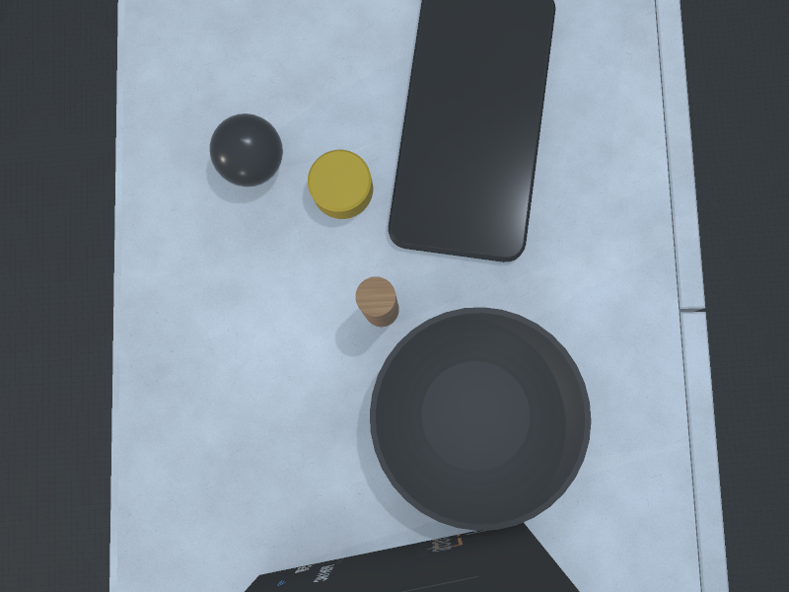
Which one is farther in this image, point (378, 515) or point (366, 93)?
point (366, 93)

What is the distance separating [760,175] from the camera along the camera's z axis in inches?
68.86

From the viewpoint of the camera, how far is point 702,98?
69.92 inches

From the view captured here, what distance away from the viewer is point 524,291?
437 millimetres

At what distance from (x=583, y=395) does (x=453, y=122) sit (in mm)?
167

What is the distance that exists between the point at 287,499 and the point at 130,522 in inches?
3.42

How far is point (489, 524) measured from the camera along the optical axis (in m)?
0.39

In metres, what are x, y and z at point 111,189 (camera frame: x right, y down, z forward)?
(-0.649, -0.244, 1.796)

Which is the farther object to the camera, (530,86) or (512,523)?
(530,86)

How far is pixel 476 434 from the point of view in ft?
1.39

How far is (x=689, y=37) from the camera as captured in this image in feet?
5.89

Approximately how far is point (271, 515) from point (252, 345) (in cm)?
9.3

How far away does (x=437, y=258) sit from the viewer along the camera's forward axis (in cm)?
44.1

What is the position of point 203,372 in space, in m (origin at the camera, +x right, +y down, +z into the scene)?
(-0.107, 0.043, 0.437)

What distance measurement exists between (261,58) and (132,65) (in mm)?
77

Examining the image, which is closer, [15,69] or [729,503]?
[729,503]

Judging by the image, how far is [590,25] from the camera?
17.92 inches
